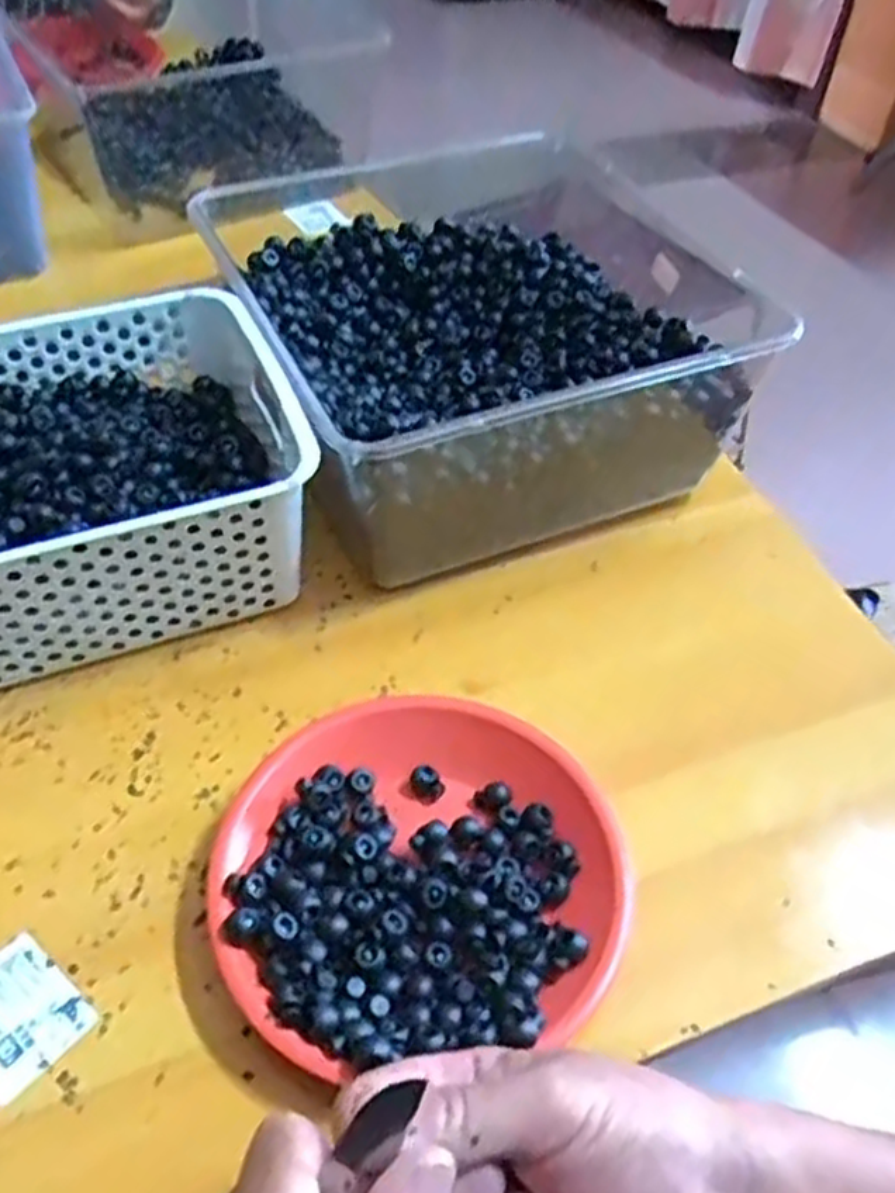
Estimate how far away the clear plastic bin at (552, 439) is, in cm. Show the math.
Opposite edges: (316, 481), (800, 327)
Physical size ~ 34.4 cm
Size in pixels = sqrt((800 - 316)**2 + (481 - 327)**2) = 508 px
Focal length ~ 950 px
Depth = focal length * physical size / size in pixels = 950 * 34.4 / 508 = 64.3 cm
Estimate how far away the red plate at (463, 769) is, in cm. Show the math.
Opposite edges: (205, 889), (632, 889)
Physical size ~ 20.8 cm
Size in pixels = 632 - 205 = 427 px
Depth = focal length * physical size / size in pixels = 950 * 20.8 / 427 = 46.3 cm
